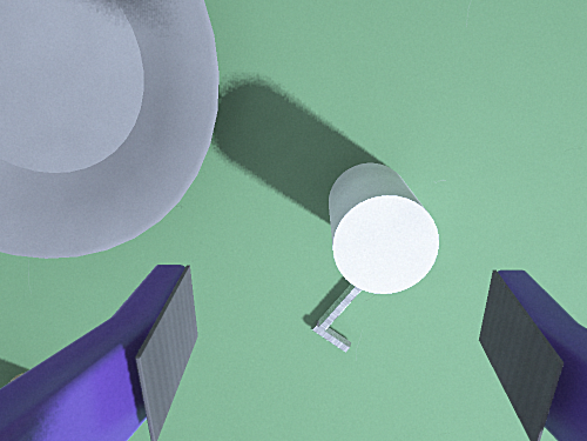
Could you tell me how far apart the cylinder near (380, 231) and the plate near (73, 94) really are in centimetres? Roughly is fine. Don't use digits.

fifteen centimetres

depth from camera for the hex key near (332, 315)
In centimetres, please. Roughly is fine. Don't use digits.

twenty-five centimetres

what depth is pixel (518, 160) at
In centimetres, please. Roughly is fine. Don't use digits.

twenty-two centimetres

